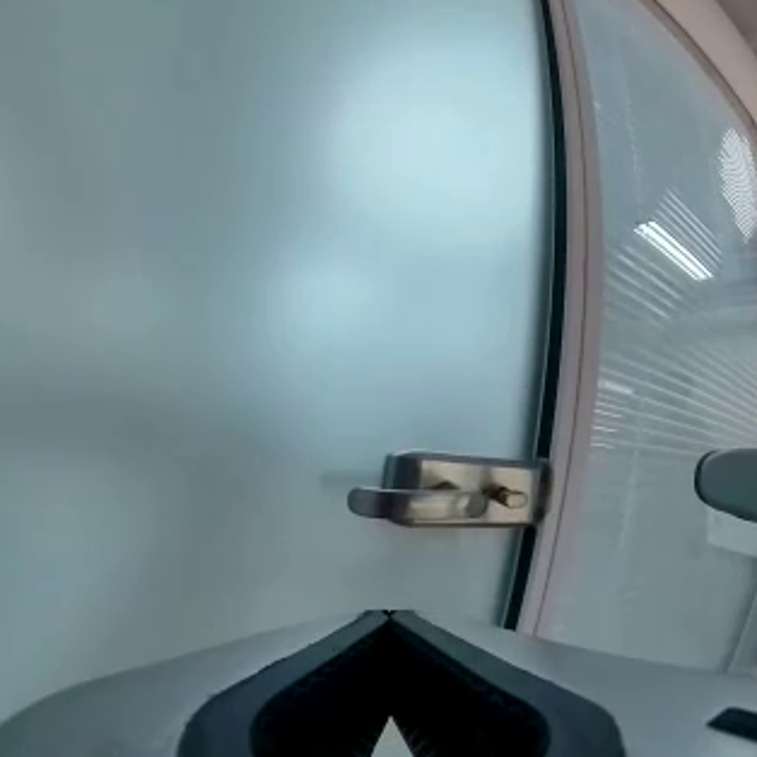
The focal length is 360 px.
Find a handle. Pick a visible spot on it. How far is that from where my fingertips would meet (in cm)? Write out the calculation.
Where the fingertips would meet: at (404, 599), depth ≈ 11.0 cm
Handle: at (442, 495), depth ≈ 32.9 cm
Ahead = object depth − fingertip depth = 32.9 − 11.0 = 21.9 cm
Right of the fingertips ≈ 5.0 cm
Down from the fingertips ≈ 0.4 cm
Straight-line distance = √(ahead² + right² + down²) = √(21.9² + 5.0² + 0.4²) = 22.5 cm
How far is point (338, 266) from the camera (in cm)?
29.8
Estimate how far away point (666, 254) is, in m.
0.457
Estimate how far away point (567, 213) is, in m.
0.364
